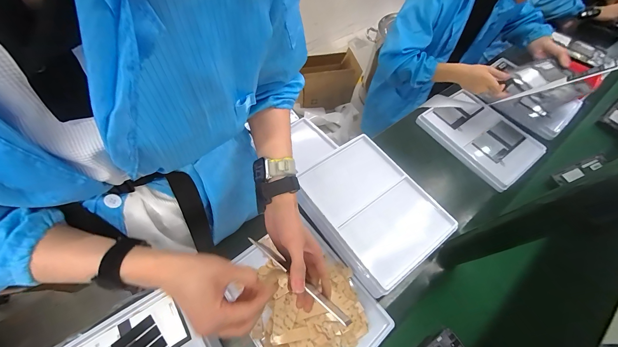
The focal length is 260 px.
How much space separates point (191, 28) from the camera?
0.202 m

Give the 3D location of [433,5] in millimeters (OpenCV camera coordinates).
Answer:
(381, -516, 805)

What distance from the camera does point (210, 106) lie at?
0.856 ft

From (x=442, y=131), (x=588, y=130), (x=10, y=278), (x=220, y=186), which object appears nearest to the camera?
(x=10, y=278)

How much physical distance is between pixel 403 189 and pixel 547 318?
359 millimetres

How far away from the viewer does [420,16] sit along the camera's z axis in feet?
2.737

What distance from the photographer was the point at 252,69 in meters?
0.267

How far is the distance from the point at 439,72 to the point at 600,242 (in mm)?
655

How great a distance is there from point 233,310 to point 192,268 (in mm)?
69

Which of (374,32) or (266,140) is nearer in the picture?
(266,140)

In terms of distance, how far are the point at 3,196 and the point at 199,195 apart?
0.206 metres

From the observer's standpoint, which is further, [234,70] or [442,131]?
[442,131]

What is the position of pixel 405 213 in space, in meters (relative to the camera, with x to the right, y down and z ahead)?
(0.227, 0.095, 0.619)

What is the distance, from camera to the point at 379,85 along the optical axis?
1158 millimetres

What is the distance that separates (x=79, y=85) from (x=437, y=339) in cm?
68.5

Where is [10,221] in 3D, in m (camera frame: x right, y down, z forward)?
(-0.312, 0.050, 0.274)

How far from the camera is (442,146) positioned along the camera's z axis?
2.685 ft

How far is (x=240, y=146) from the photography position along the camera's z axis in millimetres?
452

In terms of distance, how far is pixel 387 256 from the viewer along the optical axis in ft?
1.842

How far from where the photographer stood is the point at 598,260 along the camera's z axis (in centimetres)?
44.8

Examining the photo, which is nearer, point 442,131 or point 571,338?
point 571,338

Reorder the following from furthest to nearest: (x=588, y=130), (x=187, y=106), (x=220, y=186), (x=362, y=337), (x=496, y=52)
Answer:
(x=496, y=52) > (x=588, y=130) > (x=362, y=337) > (x=220, y=186) > (x=187, y=106)

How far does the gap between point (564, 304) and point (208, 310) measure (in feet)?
2.057
